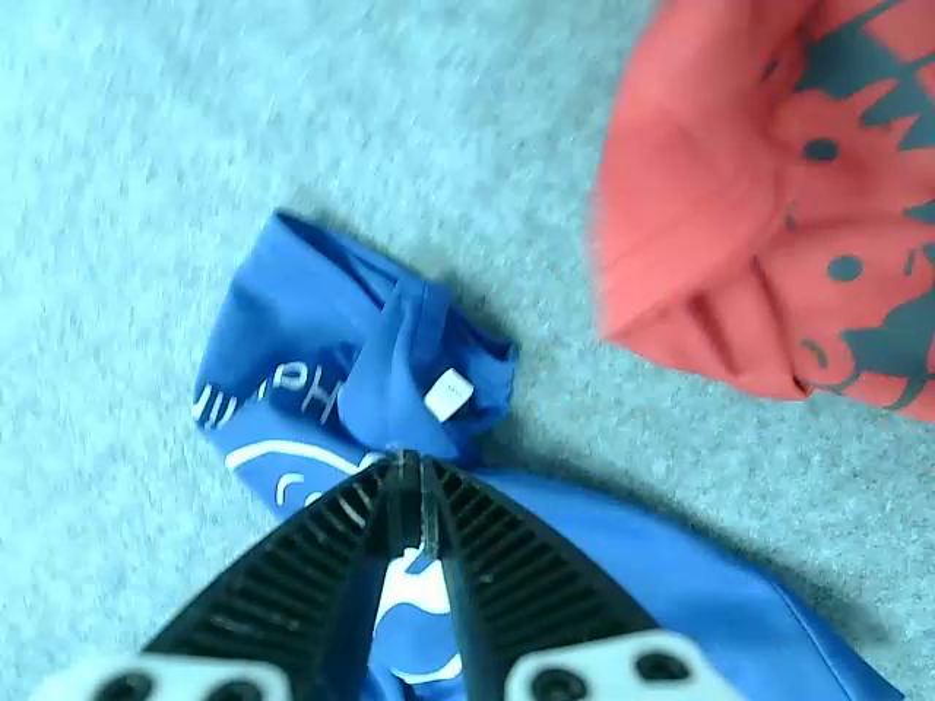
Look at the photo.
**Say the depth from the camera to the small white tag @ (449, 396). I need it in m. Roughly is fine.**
approximately 0.24 m

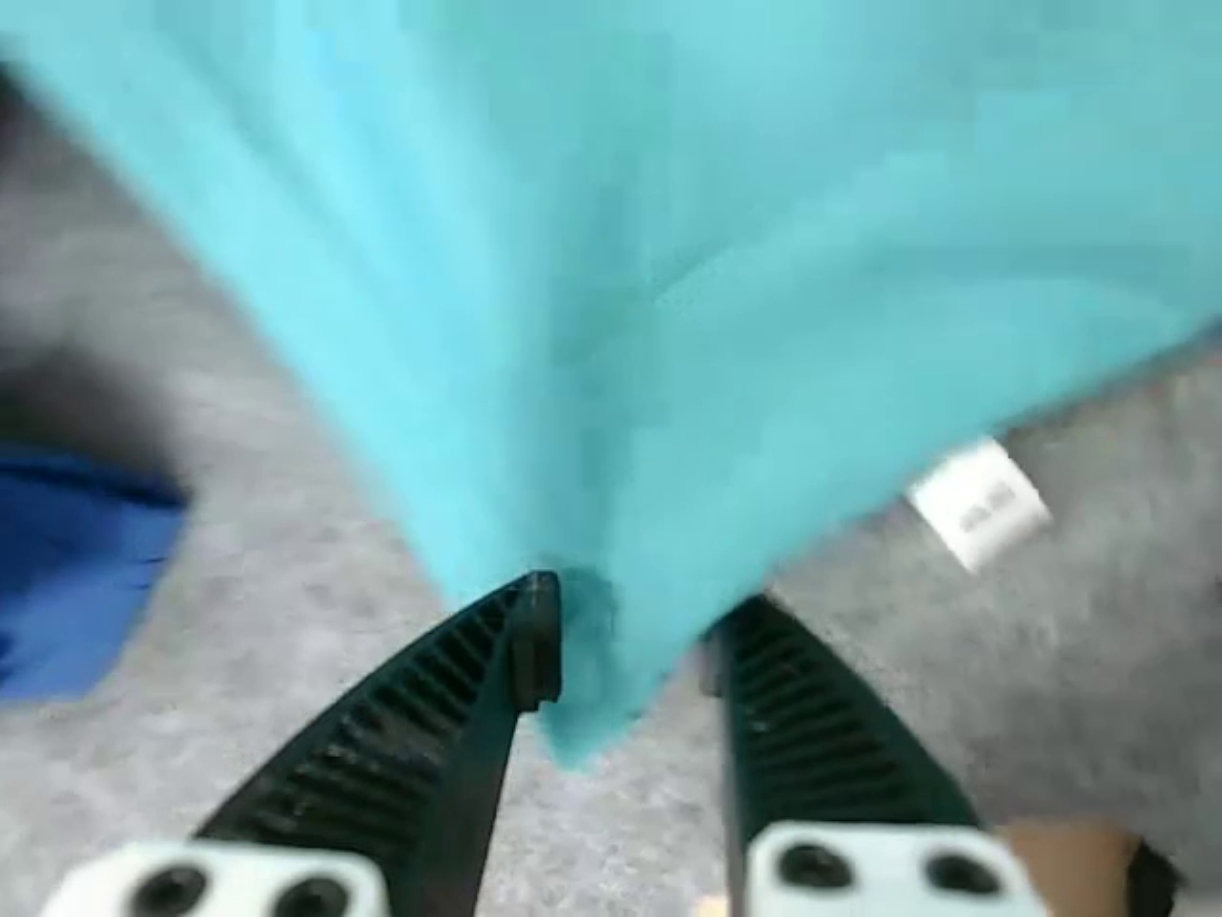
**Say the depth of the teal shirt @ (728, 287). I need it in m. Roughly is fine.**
approximately 0.12 m

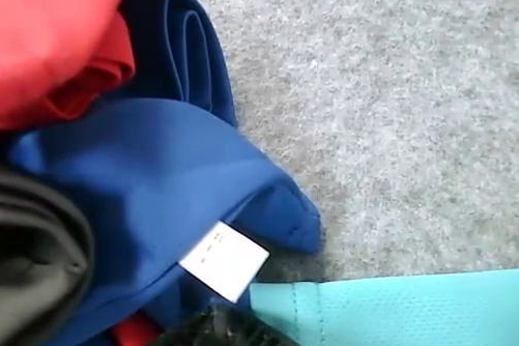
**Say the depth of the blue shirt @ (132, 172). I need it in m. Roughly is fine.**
approximately 0.11 m

